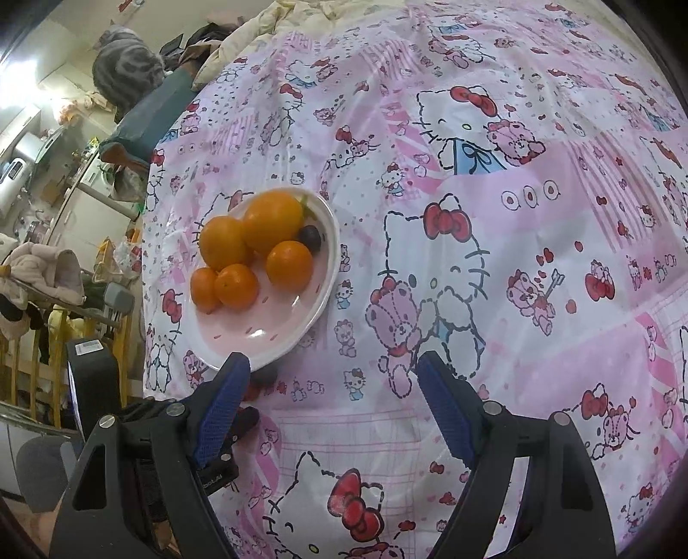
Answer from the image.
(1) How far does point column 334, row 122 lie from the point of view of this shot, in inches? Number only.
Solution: 11.5
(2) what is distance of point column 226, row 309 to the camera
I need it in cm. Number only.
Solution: 26.9
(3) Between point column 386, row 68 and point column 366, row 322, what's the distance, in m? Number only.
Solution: 0.338
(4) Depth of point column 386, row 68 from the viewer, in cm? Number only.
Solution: 26.8
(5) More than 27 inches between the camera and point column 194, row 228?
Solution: No
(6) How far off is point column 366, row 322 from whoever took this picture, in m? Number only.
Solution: 0.191
